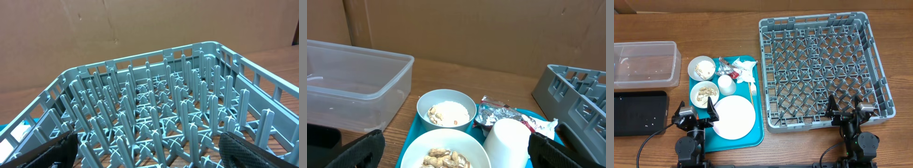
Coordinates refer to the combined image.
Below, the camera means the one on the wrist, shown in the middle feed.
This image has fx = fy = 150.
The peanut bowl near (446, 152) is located 17.3 centimeters from the end effector's fingertips.
